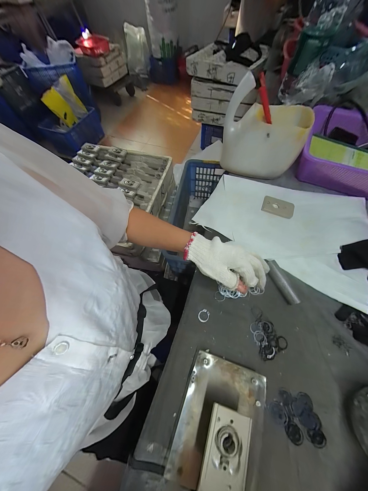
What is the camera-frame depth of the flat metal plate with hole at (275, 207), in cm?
42.5
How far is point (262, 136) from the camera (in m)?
0.36
